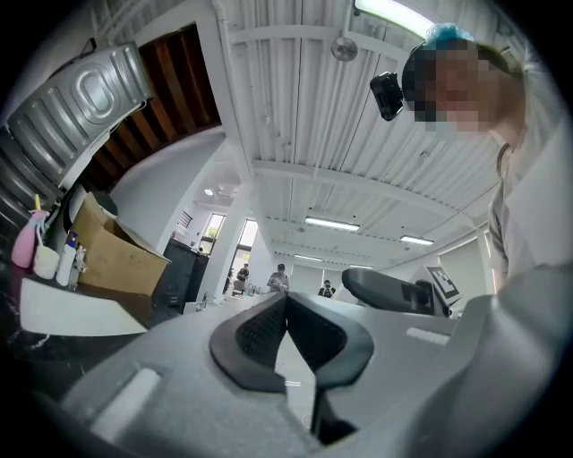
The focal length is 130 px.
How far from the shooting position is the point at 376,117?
113.0 centimetres

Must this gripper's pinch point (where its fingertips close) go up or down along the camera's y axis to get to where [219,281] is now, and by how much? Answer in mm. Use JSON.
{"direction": "down", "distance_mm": 652}

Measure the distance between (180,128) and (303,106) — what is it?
1571 millimetres

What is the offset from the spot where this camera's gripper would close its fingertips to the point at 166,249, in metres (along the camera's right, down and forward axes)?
(-1.200, 0.167, 0.978)

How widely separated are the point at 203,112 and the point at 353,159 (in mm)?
2105

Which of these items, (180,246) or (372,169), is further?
(372,169)

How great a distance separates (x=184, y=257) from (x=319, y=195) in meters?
2.43

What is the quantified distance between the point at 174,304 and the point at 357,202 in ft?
10.97

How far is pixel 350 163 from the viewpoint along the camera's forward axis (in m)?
1.82

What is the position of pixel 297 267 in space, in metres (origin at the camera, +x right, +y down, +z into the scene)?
(0.521, 1.755, 5.778)

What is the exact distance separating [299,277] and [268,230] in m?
2.68

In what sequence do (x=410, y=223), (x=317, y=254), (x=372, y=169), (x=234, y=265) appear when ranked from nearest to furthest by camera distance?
(x=372, y=169)
(x=410, y=223)
(x=317, y=254)
(x=234, y=265)

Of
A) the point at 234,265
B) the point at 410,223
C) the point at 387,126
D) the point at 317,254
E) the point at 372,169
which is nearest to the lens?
the point at 387,126

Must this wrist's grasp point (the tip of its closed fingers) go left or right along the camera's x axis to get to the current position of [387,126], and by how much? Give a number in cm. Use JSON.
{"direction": "right", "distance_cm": 122.0}

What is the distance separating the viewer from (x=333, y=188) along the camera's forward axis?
92.58 inches

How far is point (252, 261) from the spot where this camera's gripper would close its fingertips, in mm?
6240

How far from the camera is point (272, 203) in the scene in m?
3.18

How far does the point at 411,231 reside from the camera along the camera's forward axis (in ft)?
9.54

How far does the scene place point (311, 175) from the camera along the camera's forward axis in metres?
1.94

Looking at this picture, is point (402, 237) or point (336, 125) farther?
point (402, 237)

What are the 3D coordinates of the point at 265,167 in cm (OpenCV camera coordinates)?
(-32.1, -94.1, 201.0)

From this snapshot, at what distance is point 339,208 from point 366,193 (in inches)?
27.62

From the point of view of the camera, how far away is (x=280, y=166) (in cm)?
201.3

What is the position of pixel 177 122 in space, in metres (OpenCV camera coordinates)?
(-1.357, -1.314, 1.159)

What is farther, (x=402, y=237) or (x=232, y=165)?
(x=232, y=165)

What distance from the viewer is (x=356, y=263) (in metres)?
5.01

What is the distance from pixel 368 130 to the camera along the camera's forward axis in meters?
1.30
